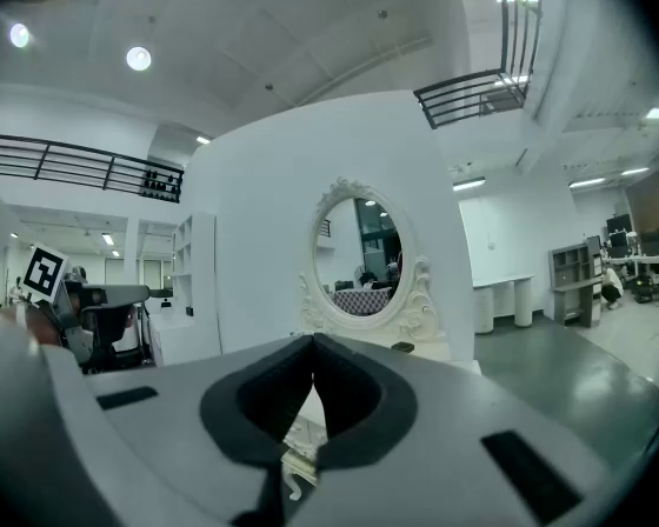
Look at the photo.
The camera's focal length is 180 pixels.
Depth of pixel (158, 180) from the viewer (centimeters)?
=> 276.2 centimeters
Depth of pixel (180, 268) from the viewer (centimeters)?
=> 173.7 centimeters
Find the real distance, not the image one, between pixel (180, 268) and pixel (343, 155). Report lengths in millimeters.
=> 2186 millimeters
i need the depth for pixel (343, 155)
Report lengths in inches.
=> 33.0 inches
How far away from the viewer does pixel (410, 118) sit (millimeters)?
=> 658 millimeters
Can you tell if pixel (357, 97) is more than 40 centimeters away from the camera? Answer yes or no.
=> Yes
